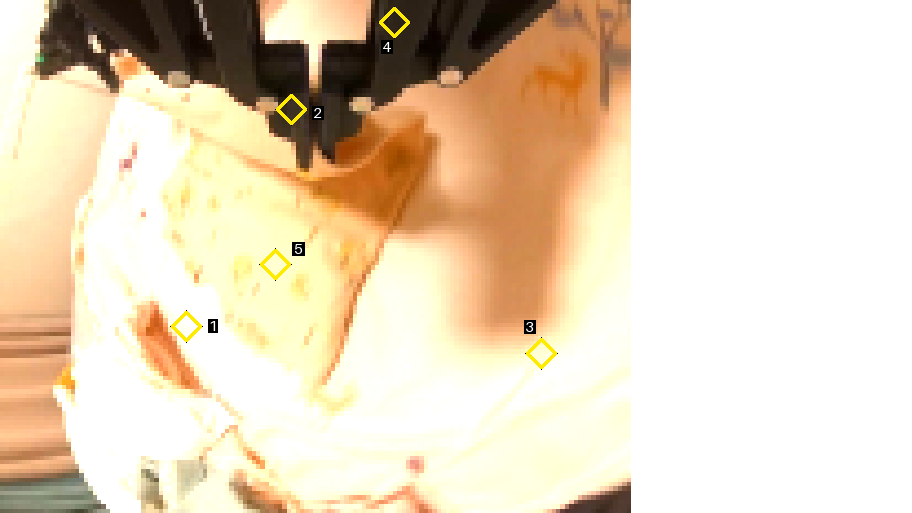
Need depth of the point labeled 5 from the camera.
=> Roughly 29.6 centimetres
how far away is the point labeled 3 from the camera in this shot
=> Roughly 15.7 centimetres
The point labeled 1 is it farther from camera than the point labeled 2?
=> Yes
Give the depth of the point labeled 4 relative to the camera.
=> Roughly 4.0 centimetres
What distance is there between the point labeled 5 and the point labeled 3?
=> Roughly 26.4 centimetres
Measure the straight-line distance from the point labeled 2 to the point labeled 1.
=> Roughly 44.5 centimetres
